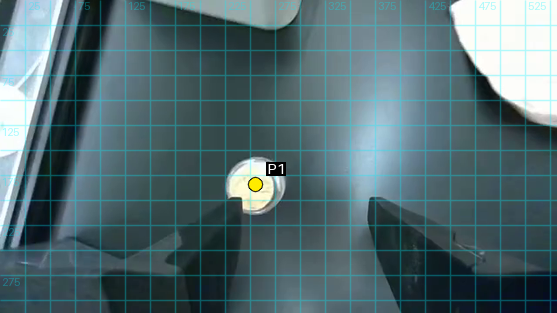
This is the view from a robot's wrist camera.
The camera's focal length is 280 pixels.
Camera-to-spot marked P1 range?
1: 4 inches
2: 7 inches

2

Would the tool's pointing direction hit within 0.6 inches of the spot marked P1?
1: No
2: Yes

1

